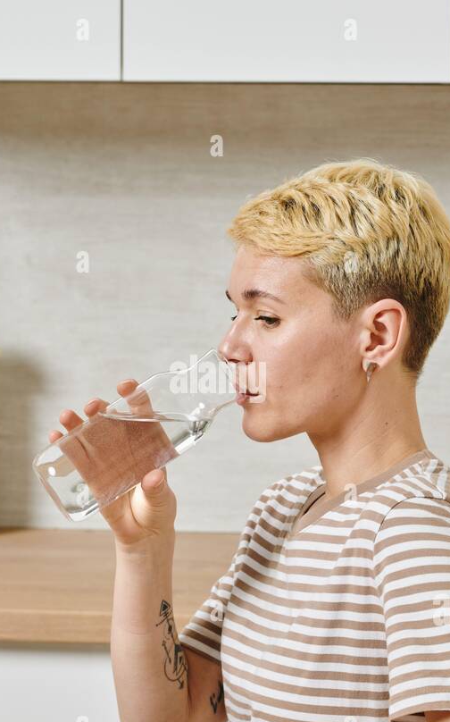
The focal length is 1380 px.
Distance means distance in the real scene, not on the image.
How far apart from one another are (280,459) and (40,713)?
0.73 meters

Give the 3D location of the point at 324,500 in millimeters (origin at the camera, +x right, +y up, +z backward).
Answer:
(93, -131, -1285)

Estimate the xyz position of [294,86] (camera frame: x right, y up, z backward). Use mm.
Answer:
(122, 484, -2460)

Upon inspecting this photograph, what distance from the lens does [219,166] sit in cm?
249

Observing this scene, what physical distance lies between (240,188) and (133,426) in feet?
4.31

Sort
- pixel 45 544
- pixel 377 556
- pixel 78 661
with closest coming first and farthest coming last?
pixel 377 556, pixel 78 661, pixel 45 544

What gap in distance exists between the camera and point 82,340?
2.52 metres

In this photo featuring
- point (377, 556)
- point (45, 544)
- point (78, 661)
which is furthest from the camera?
point (45, 544)

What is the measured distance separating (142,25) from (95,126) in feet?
1.34

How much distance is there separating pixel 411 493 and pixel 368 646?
134 mm

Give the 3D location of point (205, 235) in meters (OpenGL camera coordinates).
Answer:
(-0.03, 0.23, -2.50)

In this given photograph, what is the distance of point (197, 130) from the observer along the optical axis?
249 cm

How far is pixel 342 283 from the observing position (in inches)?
47.5

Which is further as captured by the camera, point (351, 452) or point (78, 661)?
point (78, 661)

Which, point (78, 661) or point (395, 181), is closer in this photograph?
point (395, 181)

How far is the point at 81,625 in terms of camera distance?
6.21 ft

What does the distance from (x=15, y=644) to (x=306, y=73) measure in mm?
949

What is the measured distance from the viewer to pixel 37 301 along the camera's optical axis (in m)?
2.52

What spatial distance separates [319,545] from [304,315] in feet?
0.66

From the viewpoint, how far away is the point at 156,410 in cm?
124

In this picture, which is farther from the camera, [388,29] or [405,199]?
[388,29]

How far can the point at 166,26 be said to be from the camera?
2109 mm

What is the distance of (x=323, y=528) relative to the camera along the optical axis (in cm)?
120
